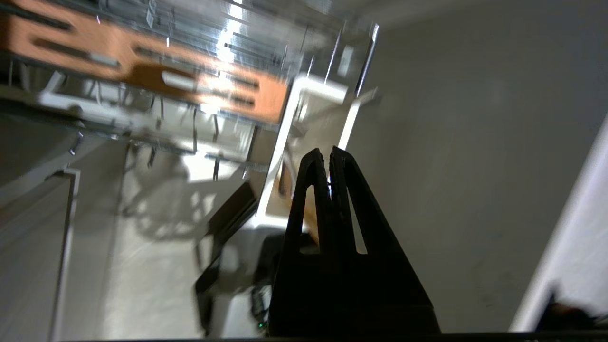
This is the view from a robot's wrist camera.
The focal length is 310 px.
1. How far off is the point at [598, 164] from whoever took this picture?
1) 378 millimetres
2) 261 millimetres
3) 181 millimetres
3
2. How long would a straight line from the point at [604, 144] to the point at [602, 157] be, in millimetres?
8 millimetres
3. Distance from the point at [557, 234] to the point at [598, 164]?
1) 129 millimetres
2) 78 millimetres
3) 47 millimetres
3
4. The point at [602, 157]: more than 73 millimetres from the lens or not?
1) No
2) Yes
2
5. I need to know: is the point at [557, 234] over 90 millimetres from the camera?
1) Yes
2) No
1
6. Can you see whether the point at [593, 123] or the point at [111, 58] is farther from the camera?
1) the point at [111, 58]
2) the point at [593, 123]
1
